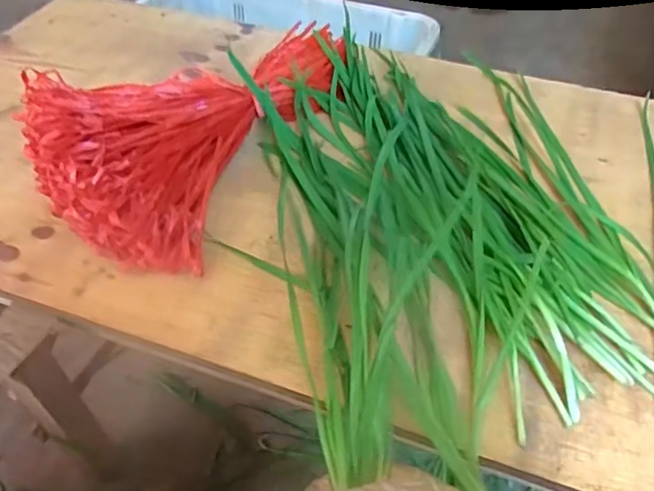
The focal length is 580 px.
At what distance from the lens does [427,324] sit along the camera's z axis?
0.419 meters

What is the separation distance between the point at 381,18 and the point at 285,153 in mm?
932

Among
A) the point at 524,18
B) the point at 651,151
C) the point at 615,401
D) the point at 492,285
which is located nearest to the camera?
the point at 615,401

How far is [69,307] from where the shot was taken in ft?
1.411

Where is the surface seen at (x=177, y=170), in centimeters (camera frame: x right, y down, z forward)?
(-12.2, -6.1, 47.5)

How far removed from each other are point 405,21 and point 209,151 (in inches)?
37.39

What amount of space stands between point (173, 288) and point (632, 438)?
1.087ft

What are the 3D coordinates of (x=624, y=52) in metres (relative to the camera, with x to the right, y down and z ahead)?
(1.014, -0.658, 1.987)

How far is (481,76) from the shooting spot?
646 millimetres

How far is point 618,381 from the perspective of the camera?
38.8cm

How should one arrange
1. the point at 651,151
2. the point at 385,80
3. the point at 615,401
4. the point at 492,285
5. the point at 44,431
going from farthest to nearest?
the point at 44,431 > the point at 385,80 > the point at 651,151 > the point at 492,285 > the point at 615,401

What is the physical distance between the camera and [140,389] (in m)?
1.044

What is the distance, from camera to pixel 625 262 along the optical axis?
0.449m

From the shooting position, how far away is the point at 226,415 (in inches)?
40.25

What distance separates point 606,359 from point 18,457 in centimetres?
94.3

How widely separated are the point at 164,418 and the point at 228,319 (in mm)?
674

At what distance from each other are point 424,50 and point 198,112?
0.808 m

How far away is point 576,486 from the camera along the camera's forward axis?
346mm

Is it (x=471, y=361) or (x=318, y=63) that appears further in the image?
(x=318, y=63)

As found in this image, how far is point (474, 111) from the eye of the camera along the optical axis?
59.9 cm

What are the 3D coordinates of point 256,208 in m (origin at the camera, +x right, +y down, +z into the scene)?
(-0.062, -0.033, 0.513)

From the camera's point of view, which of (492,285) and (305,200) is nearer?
(492,285)
